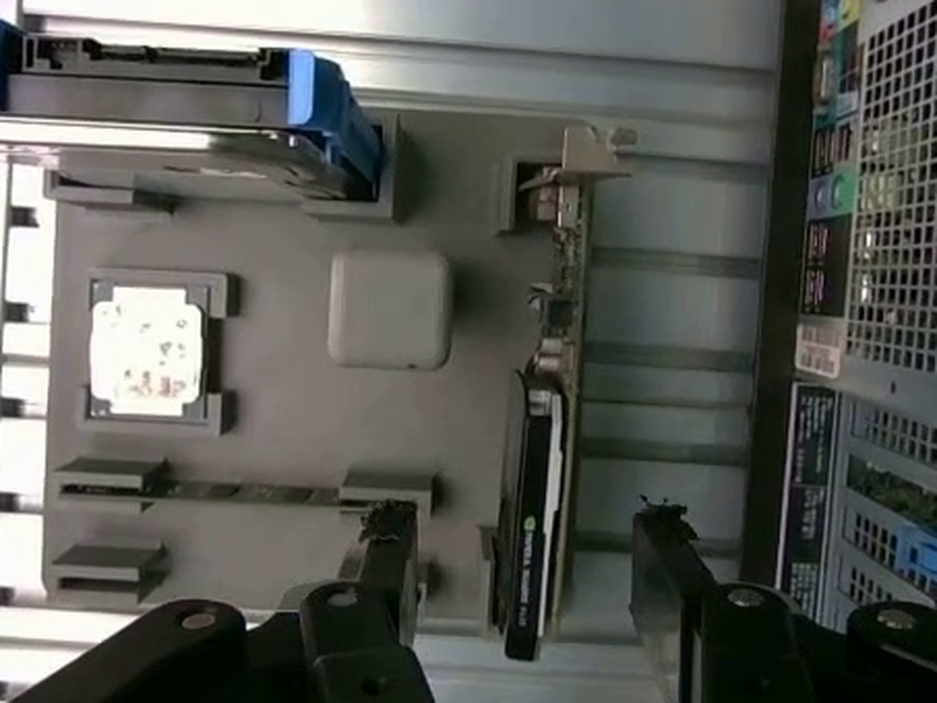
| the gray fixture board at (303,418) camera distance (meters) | 0.335 |
